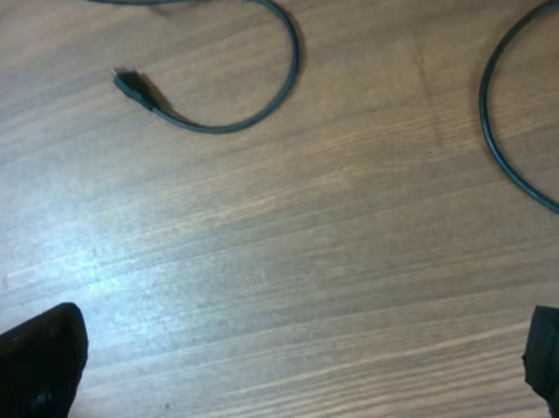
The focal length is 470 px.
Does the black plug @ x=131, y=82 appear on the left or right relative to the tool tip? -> Left.
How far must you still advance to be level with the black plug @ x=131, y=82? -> 0.303 metres or so.
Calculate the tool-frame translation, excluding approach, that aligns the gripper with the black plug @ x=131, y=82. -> The gripper should go 0.152 metres to the left and 0.031 metres down.
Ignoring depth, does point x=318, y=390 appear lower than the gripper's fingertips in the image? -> Yes.
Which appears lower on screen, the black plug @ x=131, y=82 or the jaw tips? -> In the image, the jaw tips appear lower than the black plug @ x=131, y=82.
